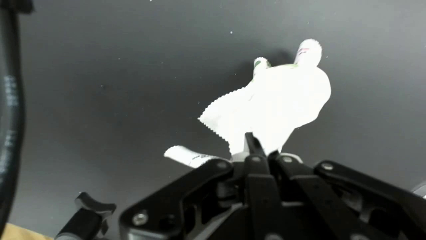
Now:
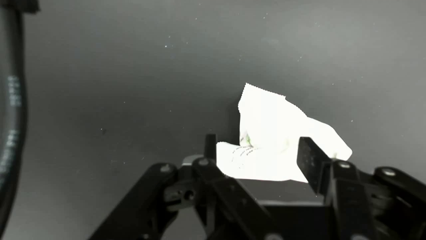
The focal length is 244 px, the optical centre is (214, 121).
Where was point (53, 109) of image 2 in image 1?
[54, 70]
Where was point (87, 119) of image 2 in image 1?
[87, 77]
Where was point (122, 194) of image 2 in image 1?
[128, 142]
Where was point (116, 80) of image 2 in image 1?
[108, 37]
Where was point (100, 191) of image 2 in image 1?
[108, 141]
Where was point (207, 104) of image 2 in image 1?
[194, 53]
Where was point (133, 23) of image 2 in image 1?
out of view
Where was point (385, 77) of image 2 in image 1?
[355, 12]
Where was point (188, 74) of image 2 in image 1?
[174, 25]
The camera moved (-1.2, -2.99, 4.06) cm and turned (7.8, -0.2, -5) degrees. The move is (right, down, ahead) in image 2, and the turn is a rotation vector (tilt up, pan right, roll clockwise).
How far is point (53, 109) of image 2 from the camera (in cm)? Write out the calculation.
Match in image 1: (54, 70)
Lens distortion: small
With the camera's turn undone = (54, 70) rotated by (-7.8, 0.2, 5) degrees = (62, 91)
Parallax in y = 91 - 109 = -18 px
Pixels from centre = 91 - 121 = -30 px
Depth = (focal length * move down - pixels from centre * move ahead) / parallax = (244 * (-2.99) - (-30) * 4.06) / (-18) = (-729.56 - (-121.8)) / (-18) = -607.76 / (-18) = 33.8 cm
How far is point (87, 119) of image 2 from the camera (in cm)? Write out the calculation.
Match in image 1: (87, 77)
Lens distortion: small
With the camera's turn undone = (87, 77) rotated by (-7.8, 0.2, 5) degrees = (93, 100)
Parallax in y = 100 - 119 = -19 px
Pixels from centre = 100 - 121 = -21 px
Depth = (focal length * move down - pixels from centre * move ahead) / parallax = (244 * (-2.99) - (-21) * 4.06) / (-19) = (-729.56 - (-85.26)) / (-19) = -644.3 / (-19) = 33.9 cm
